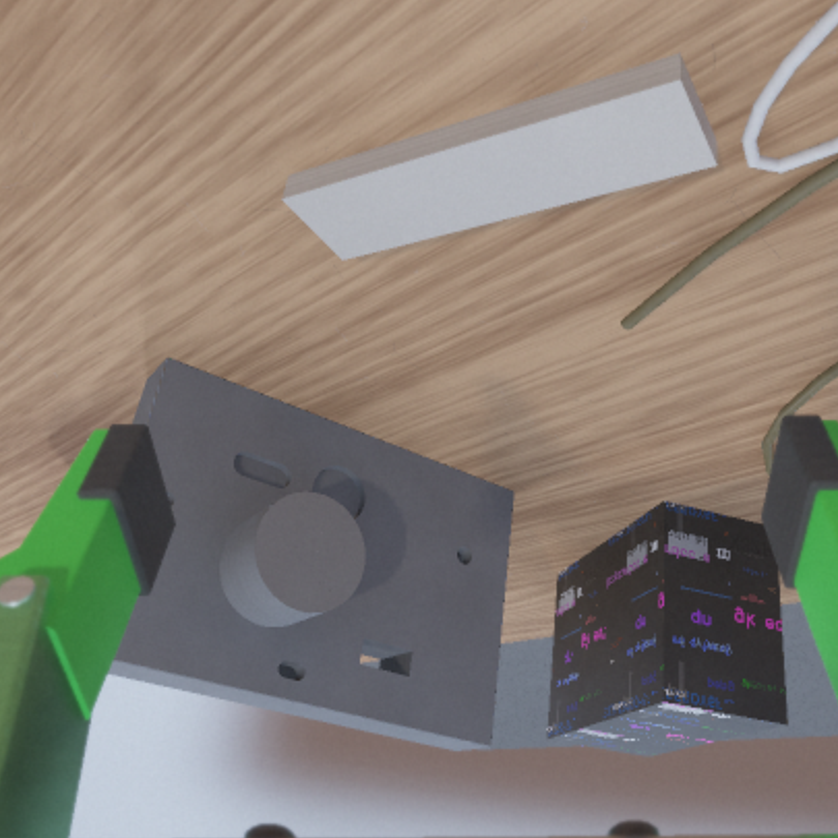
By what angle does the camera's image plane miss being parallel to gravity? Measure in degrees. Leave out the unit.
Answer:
26
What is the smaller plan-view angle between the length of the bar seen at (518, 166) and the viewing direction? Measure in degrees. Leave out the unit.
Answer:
55
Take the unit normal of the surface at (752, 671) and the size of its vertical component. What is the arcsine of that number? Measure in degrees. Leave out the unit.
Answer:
0
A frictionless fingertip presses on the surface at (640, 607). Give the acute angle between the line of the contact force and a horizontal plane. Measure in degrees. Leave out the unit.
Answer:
0
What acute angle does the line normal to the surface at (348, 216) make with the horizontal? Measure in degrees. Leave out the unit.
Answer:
90
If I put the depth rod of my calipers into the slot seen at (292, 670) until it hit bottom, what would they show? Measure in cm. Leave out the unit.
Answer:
1
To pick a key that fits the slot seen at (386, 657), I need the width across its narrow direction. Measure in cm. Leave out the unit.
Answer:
1
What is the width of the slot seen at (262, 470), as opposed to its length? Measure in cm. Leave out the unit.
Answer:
1
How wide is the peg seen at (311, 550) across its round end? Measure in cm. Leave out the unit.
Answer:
5
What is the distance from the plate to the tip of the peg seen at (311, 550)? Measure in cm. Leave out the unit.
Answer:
4
